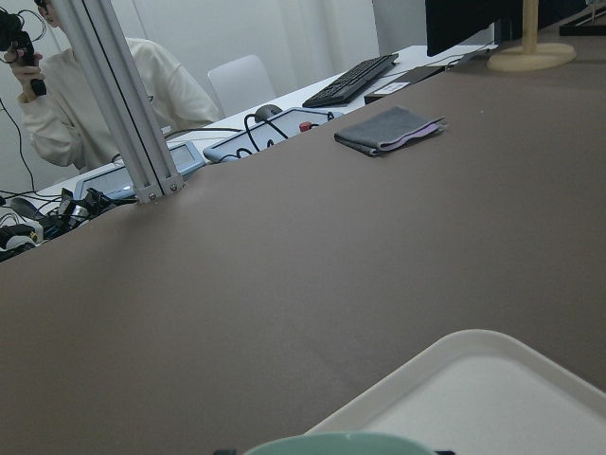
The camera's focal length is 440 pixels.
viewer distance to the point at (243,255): 18 in.
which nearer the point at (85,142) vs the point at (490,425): The point at (490,425).
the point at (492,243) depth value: 15 in.
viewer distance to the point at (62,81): 55 in.
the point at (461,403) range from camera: 10 in.
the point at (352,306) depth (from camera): 14 in.
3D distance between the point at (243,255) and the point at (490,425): 11 in.
